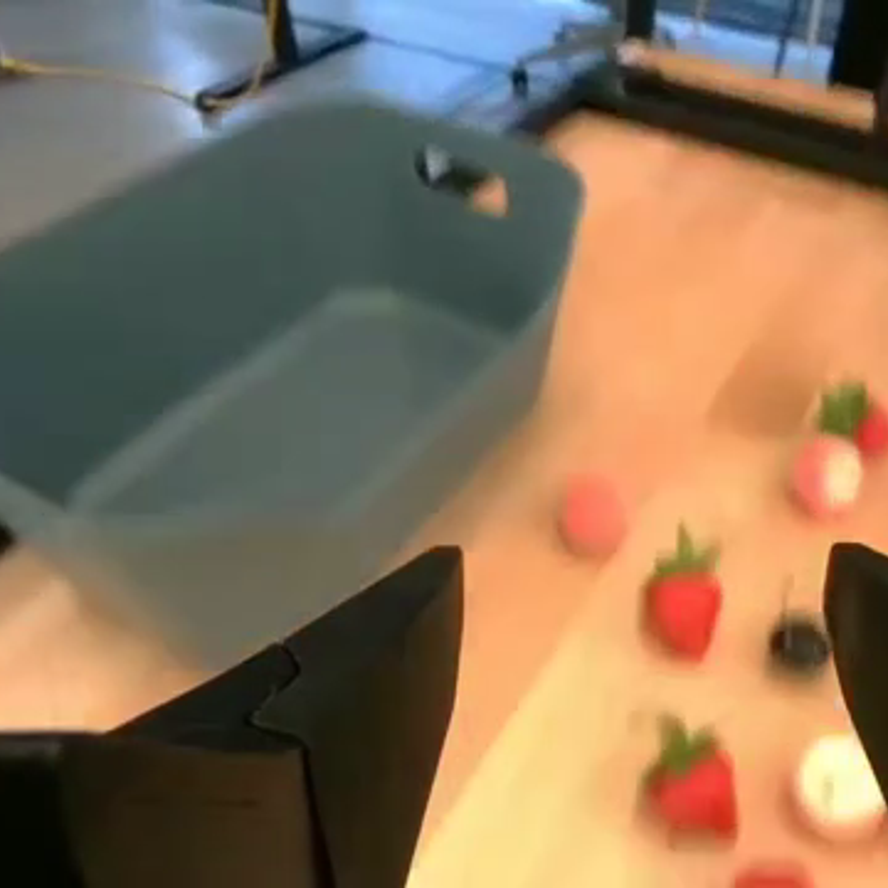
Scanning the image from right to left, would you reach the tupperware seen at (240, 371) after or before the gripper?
after
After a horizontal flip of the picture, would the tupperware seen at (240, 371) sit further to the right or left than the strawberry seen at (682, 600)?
right
